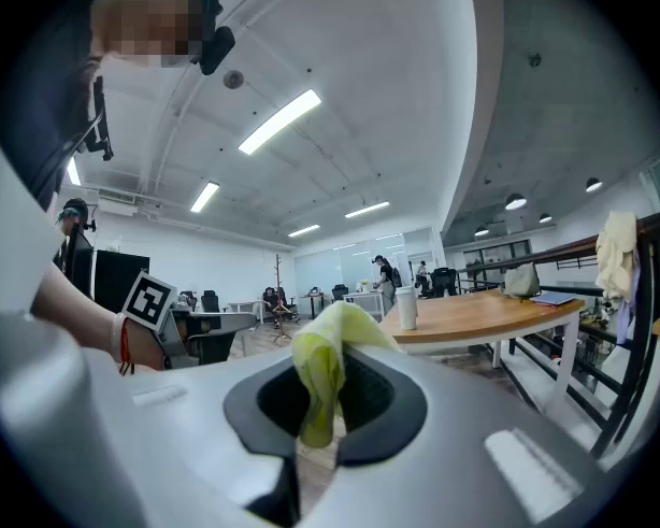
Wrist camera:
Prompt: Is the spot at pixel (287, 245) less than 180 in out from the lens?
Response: no

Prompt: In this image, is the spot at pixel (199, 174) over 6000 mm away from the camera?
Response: no

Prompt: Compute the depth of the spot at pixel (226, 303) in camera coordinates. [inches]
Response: roughly 165.4 in

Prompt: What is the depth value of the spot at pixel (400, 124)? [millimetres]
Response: roughly 2259 mm

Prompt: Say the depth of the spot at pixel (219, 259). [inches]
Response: roughly 167.9 in

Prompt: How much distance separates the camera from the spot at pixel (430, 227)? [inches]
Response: roughly 163.8 in

